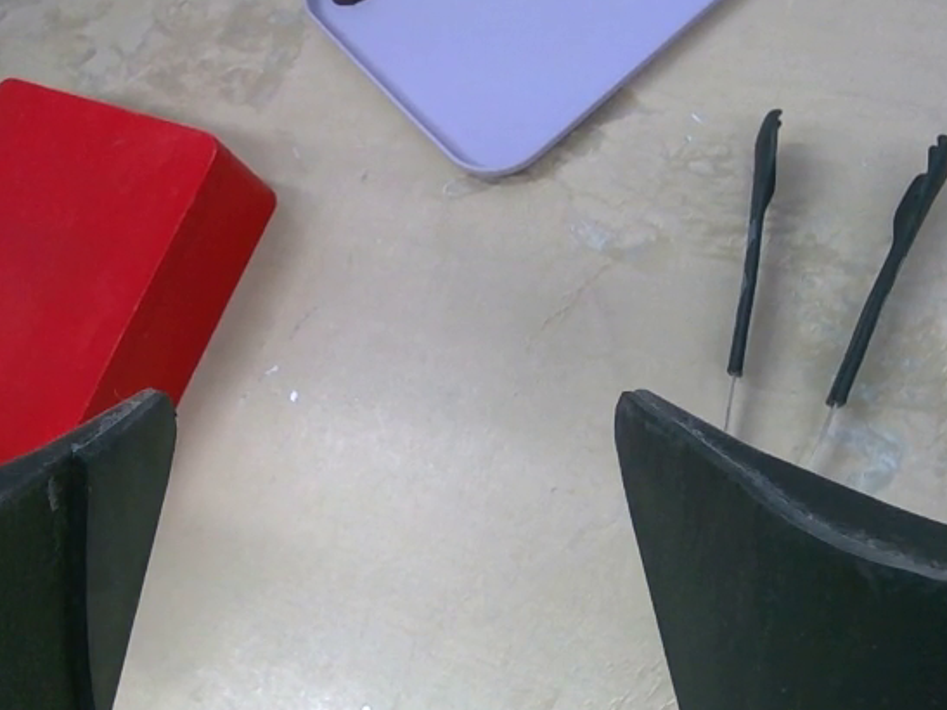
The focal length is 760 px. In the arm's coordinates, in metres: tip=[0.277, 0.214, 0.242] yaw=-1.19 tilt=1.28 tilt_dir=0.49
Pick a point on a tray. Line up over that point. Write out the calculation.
Tray: at (523, 9)
Where the gripper would land: (573, 526)
Offset right in the picture ≈ -0.003 m
Offset up in the picture ≈ 0.295 m
Picture right, in the arm's axes = (cos(yaw), sin(yaw)) = (cos(-1.19), sin(-1.19)) = (0.372, -0.928)
Picture up, in the arm's axes = (-sin(yaw), cos(yaw)) = (0.928, 0.372)
Move = offset right × picture right + offset up × picture up = -0.003 × (0.372, -0.928) + 0.295 × (0.928, 0.372) = (0.273, 0.113) m
Goal = tip + move = (0.277, 0.214) + (0.273, 0.113) = (0.550, 0.327) m
Length of the move = √(0.273² + 0.113²) = 0.295 m
Lined up before the move (within 0.02 m)? 0.295 ≥ 0.02, so no
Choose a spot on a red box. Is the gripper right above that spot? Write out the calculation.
Red box: at (68, 269)
Where the gripper would land: (573, 526)
Offset right in the picture ≈ -0.256 m
Offset up in the picture ≈ 0.141 m
Picture right, in the arm's axes = (cos(yaw), sin(yaw)) = (cos(-1.19), sin(-1.19)) = (0.372, -0.928)
Picture up, in the arm's axes = (-sin(yaw), cos(yaw)) = (0.928, 0.372)
Move = offset right × picture right + offset up × picture up = -0.256 × (0.372, -0.928) + 0.141 × (0.928, 0.372) = (0.036, 0.290) m
Goal = tip + move = (0.277, 0.214) + (0.036, 0.290) = (0.313, 0.504) m
Length of the move = √(0.036² + 0.290²) = 0.292 m
Lined up (within 0.02 m)? 0.292 ≥ 0.02, so no
